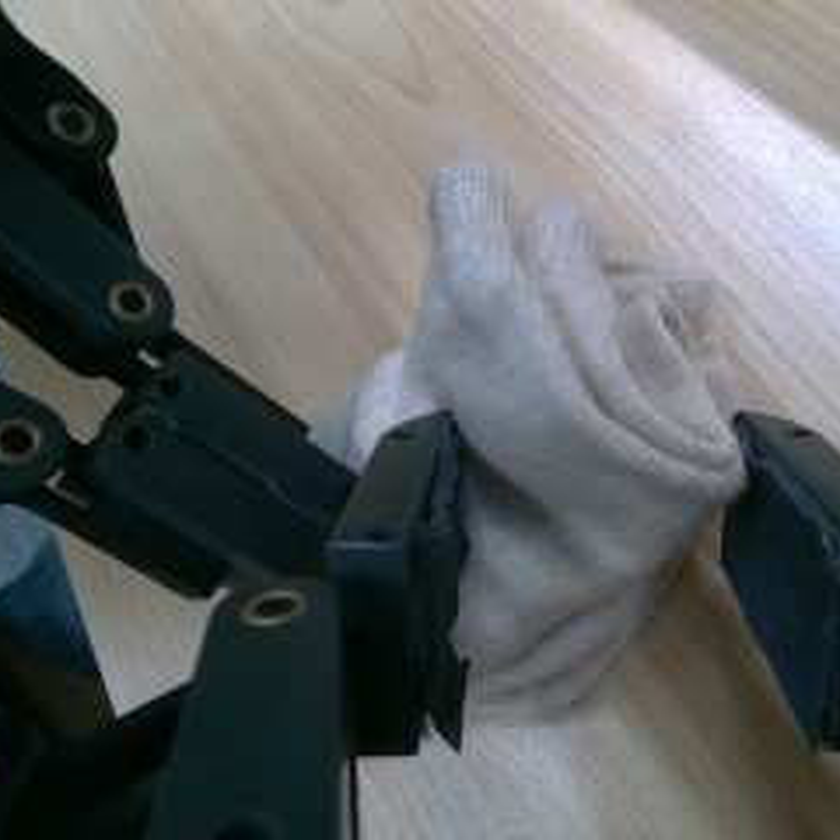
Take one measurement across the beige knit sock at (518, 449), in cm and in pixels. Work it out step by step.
Real size ≈ 4.4 cm
Edge pixels: (371, 375), (690, 537)
Size in the image = √((690 − 371)² + (537 − 375)²) = 358 px
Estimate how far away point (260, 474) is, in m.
0.097
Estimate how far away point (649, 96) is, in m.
0.150
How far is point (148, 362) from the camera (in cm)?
9.9
